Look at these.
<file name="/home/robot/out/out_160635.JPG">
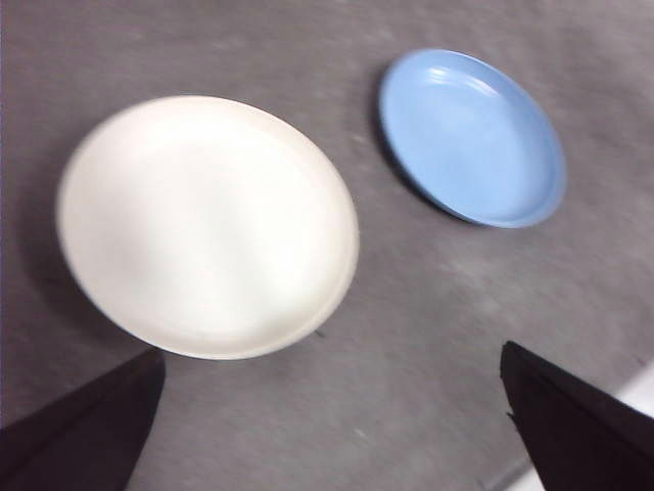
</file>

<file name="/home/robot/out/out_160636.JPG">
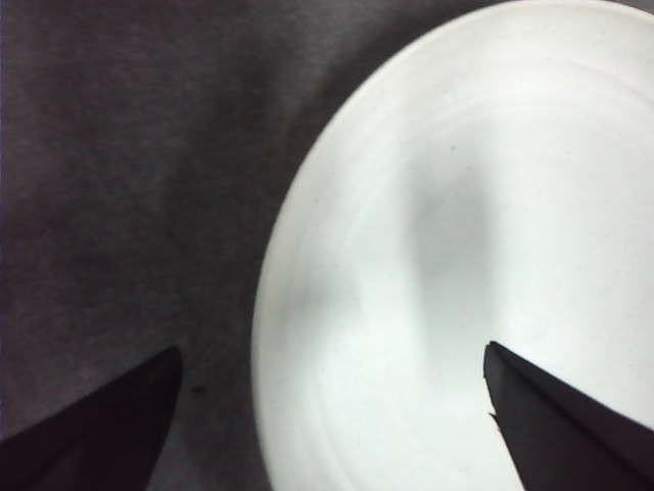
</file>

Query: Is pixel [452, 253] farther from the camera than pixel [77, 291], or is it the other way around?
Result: pixel [452, 253]
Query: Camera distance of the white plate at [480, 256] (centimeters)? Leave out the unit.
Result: 15.4
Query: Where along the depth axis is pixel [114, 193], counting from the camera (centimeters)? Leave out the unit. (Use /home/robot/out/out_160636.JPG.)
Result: 13.3
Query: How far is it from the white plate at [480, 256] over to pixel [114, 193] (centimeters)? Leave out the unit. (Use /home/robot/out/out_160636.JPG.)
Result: 11.5
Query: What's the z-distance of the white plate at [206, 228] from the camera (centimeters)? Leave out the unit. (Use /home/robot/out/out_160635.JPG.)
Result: 34.3
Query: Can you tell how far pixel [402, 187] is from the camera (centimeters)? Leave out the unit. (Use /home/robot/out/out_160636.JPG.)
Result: 14.4
